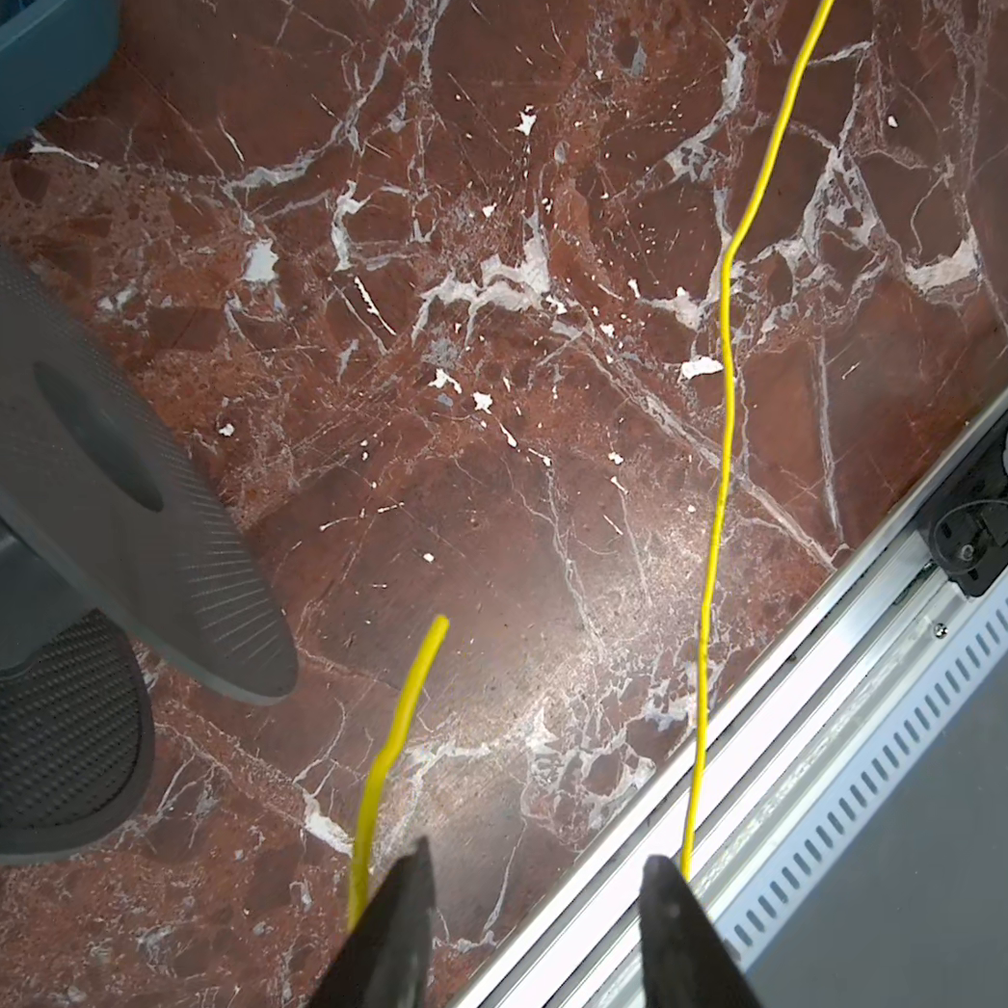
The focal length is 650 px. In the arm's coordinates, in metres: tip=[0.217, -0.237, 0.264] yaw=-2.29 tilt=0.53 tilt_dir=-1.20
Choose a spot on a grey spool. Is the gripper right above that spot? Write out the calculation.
Grey spool: pixel (16, 426)
Going straight down, the gripper lands at: (400, 627)
Gap right in the picture: about -0.099 m
Gap up in the picture: about 0.072 m
Picture right, in the arm's axes = (cos(yaw), sin(yaw)) = (cos(-2.29), sin(-2.29)) = (-0.659, -0.752)
Picture up, in the arm's axes = (-sin(yaw), cos(yaw)) = (0.752, -0.659)
Move = gap right * picture right + gap up * picture up = -0.099 * (-0.659, -0.752) + 0.072 * (0.752, -0.659) = (0.119, 0.027) m
New position = tip + move = (0.217, -0.237) + (0.119, 0.027) = (0.336, -0.210) m
Distance to move = sqrt(0.119^2 + 0.027^2) = 0.122 m
Lined up (within 0.02 m)? 0.122 >= 0.02, so no
